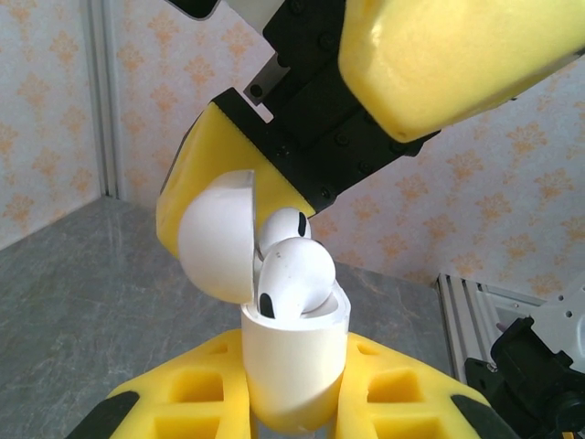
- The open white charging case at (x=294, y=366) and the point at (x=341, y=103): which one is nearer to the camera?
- the open white charging case at (x=294, y=366)
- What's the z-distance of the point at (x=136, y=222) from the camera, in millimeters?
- roughly 694 millimeters
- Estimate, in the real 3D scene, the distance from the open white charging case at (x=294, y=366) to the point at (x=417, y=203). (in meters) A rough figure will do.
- roughly 0.64 meters
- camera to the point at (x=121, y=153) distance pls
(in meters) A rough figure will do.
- roughly 0.77 meters
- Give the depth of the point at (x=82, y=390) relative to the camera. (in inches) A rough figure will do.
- roughly 15 inches
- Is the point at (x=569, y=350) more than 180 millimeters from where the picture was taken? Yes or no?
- yes
